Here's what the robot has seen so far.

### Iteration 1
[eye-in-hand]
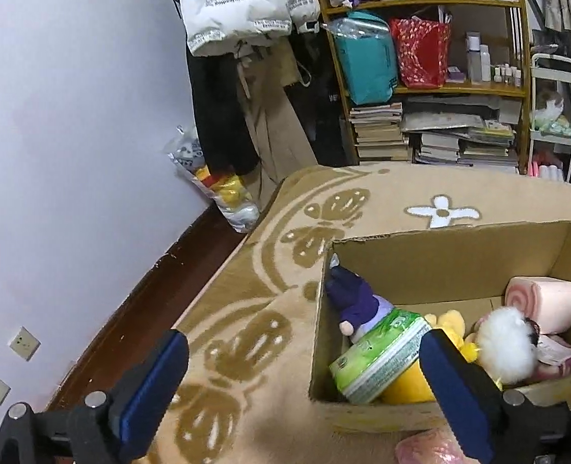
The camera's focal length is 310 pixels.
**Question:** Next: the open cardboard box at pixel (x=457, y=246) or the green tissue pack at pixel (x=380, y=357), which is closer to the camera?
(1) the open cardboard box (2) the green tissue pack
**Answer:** (2) the green tissue pack

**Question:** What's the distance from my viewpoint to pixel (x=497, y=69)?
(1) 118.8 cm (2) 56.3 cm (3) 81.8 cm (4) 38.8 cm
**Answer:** (3) 81.8 cm

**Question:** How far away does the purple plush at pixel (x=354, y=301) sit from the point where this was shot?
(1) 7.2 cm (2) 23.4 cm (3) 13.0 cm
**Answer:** (2) 23.4 cm

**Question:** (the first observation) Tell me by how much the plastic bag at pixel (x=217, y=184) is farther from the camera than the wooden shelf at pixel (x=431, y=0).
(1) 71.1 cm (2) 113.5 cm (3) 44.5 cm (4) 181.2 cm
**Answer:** (3) 44.5 cm


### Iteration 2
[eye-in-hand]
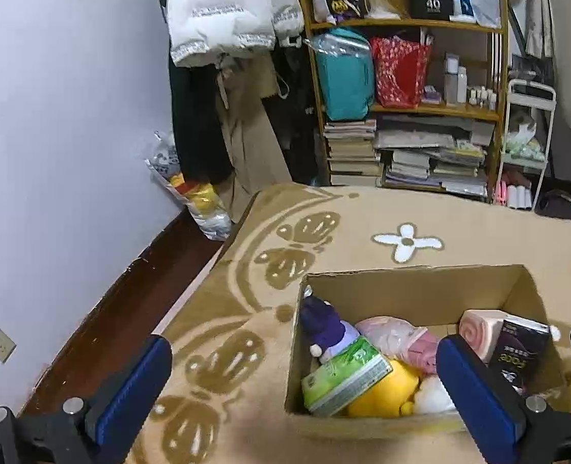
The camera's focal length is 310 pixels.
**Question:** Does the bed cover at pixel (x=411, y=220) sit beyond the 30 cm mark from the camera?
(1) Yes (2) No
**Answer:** (1) Yes

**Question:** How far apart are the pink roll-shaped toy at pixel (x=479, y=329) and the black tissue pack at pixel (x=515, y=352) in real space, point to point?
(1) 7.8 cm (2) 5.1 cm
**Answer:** (2) 5.1 cm

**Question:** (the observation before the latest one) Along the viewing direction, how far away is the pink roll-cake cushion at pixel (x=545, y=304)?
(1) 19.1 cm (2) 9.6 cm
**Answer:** (1) 19.1 cm

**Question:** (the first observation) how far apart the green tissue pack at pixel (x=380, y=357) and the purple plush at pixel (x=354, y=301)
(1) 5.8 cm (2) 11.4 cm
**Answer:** (1) 5.8 cm

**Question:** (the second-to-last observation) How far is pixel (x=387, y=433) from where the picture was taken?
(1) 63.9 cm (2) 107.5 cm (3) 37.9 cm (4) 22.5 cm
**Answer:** (4) 22.5 cm

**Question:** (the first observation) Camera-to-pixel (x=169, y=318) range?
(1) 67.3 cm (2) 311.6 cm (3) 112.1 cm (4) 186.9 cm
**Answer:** (3) 112.1 cm

